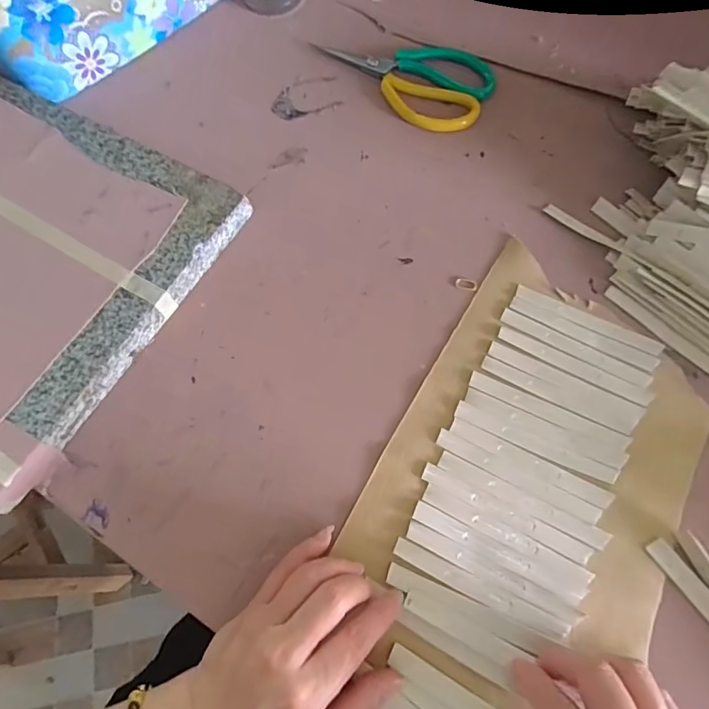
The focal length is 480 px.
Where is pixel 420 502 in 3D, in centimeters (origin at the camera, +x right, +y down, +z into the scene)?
(4.5, 10.1, 32.7)

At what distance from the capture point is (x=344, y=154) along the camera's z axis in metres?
0.451

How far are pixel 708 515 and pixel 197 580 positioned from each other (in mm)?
344

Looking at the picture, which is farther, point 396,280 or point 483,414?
point 396,280

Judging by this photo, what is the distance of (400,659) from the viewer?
11.54 inches

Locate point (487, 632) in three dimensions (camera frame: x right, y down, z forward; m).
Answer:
(0.083, 0.172, 0.296)

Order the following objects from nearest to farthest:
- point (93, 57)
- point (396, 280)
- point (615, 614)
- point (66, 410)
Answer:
point (615, 614), point (66, 410), point (396, 280), point (93, 57)

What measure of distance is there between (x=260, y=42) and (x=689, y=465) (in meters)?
0.565

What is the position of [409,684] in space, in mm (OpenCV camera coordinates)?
(34, 201, 290)

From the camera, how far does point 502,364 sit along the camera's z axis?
1.191ft

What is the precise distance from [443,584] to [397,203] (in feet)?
1.008

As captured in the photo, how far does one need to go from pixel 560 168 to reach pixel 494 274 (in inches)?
5.21

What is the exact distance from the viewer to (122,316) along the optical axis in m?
0.367

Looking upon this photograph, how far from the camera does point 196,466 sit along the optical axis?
34.6 cm

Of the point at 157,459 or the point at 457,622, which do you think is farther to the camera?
the point at 157,459

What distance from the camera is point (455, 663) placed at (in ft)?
0.958

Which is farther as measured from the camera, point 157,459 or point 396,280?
point 396,280

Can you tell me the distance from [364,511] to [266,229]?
25.0cm

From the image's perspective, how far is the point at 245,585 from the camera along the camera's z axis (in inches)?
12.32

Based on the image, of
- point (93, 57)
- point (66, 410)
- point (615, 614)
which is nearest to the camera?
point (615, 614)

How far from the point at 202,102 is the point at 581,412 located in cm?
46.2

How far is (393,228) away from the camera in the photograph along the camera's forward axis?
0.417 metres

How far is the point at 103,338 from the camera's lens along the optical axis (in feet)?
1.178
